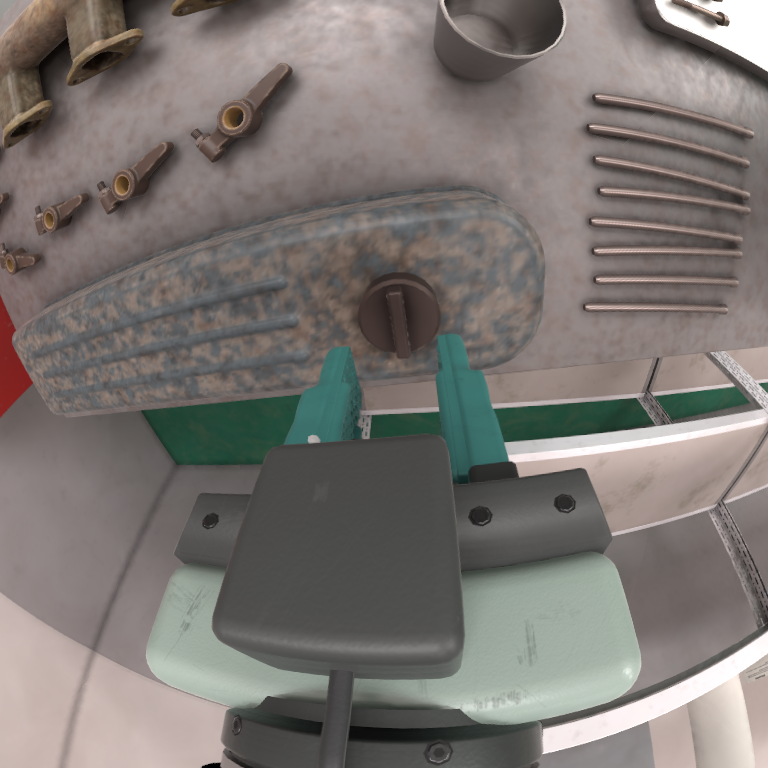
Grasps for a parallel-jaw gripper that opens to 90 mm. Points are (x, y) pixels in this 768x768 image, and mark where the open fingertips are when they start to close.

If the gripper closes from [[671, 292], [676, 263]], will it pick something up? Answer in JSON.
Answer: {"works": true}

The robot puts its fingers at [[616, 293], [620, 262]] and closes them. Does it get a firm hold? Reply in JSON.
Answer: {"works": false, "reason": "off_balance"}

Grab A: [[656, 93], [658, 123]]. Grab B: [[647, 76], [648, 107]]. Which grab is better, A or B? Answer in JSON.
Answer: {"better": "A", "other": "finger_hits_object"}

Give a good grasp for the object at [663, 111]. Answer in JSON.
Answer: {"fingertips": [[681, 97], [684, 130]]}

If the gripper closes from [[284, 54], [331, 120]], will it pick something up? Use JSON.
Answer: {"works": false, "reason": "off_balance"}

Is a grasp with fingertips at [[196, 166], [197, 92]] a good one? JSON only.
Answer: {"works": false, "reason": "slips"}

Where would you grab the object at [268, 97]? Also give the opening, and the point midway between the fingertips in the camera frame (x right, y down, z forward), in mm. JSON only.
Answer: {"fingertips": [[235, 91], [265, 140]], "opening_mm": 50, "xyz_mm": [-98, -198, 196]}

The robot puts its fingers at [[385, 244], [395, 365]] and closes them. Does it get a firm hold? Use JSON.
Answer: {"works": true}

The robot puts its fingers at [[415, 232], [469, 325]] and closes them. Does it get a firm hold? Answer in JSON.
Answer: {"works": false, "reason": "slips"}

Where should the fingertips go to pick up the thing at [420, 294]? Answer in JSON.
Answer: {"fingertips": [[342, 307], [457, 310]]}

